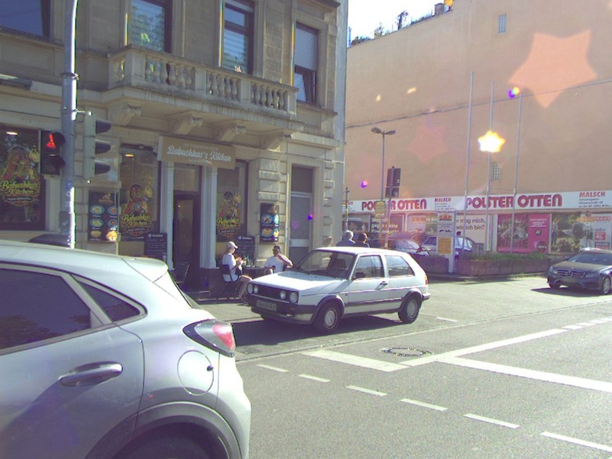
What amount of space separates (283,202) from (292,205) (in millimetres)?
544

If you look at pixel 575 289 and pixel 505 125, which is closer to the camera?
pixel 575 289

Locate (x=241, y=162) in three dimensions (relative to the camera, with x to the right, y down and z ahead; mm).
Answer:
(-1619, -1606, 14030)

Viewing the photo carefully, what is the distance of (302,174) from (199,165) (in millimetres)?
3384

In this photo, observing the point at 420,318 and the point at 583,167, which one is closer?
the point at 420,318

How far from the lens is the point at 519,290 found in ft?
60.7

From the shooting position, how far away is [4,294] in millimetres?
2277

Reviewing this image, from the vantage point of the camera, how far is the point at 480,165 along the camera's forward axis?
42.8 metres

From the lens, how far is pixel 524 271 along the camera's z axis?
82.7 ft

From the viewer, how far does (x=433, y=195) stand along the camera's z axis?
4583cm

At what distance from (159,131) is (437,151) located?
36.5 m

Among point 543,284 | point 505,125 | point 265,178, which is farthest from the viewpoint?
point 505,125

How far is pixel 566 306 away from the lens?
609 inches

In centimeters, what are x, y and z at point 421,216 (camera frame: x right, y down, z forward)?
(907, -101, 4638)

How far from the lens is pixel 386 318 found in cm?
1144

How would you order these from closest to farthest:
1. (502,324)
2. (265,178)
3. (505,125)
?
(502,324) → (265,178) → (505,125)

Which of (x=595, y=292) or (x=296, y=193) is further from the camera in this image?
(x=595, y=292)

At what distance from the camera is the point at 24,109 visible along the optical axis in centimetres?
994

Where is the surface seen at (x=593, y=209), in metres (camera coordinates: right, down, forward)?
(16.22, -1.06, 34.23)

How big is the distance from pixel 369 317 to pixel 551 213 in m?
31.1

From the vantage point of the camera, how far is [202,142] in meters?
12.4

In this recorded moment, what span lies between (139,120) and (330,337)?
19.5 ft

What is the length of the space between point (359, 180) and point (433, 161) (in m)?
8.06
